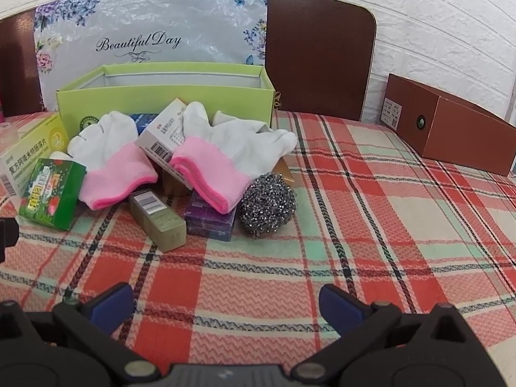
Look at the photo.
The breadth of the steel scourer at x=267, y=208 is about 5.3 cm.
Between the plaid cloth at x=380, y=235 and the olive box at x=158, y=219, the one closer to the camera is the olive box.
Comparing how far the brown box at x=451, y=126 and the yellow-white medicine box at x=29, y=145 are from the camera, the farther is the brown box.
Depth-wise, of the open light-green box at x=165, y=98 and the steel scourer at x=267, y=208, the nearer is the steel scourer.
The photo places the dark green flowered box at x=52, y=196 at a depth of 22.6 cm.
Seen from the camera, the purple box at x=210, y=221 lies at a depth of 23.0 cm.
